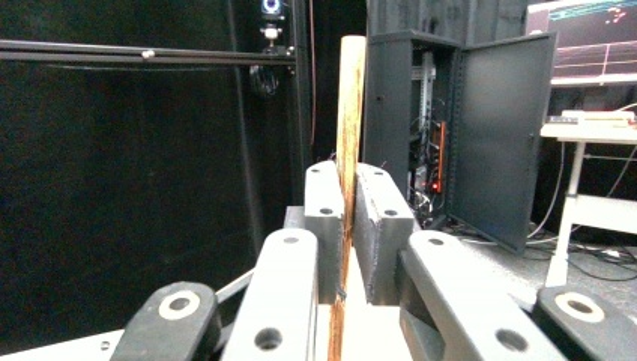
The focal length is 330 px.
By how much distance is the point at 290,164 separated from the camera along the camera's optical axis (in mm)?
1547

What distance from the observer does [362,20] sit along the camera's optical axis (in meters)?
1.269

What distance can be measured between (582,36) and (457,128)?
66.7 cm

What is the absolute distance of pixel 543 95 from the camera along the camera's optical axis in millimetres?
1318

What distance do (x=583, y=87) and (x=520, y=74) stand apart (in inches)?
13.29

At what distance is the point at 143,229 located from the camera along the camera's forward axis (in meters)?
0.995

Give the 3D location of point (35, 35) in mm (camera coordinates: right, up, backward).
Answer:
(-659, 339, -758)

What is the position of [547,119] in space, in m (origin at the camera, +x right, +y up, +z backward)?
(0.999, 0.265, -1.405)

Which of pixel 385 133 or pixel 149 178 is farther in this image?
pixel 385 133

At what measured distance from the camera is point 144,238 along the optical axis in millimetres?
1001

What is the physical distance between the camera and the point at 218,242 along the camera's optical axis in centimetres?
123.7

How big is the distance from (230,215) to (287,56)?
69.0cm

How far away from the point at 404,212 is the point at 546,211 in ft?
6.870

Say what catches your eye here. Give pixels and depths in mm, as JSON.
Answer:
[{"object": "chopstick", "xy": [349, 113], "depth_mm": 95}]

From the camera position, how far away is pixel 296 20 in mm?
1340

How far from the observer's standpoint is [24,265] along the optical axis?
2.542 feet

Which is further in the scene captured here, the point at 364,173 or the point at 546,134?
the point at 546,134

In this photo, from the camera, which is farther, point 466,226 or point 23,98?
point 466,226
